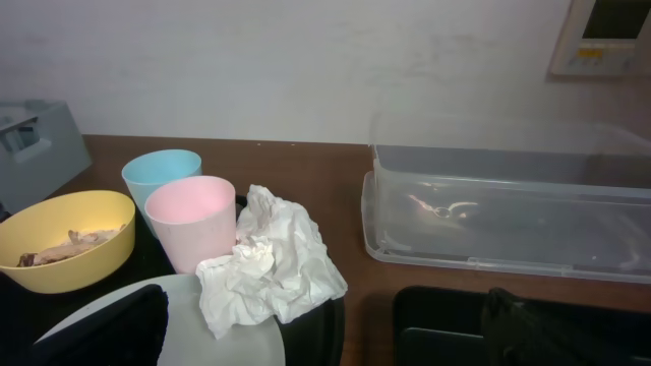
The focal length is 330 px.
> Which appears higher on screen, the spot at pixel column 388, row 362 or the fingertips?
the fingertips
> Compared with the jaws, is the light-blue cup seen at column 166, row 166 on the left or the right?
left
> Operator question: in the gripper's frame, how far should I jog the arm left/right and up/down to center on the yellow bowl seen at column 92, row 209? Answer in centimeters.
left: 25.9 cm; down: 10.9 cm
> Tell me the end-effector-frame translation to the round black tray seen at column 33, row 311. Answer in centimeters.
left: 25.4 cm; down: 15.1 cm; forward: 13.9 cm
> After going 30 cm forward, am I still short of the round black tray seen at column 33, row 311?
no
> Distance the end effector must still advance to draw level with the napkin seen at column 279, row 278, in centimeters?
13.6 cm
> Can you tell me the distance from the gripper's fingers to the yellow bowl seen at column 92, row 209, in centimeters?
37.4 cm
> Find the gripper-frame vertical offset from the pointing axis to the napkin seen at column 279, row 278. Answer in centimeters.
down: 10.8 cm
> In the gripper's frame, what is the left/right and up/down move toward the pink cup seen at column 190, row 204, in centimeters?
left: 13.2 cm; down: 8.6 cm
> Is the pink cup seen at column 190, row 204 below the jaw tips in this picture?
no
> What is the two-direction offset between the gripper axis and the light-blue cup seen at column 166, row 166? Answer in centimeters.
left: 18.0 cm; down: 6.8 cm
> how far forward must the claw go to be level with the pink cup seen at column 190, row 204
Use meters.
0.216 m
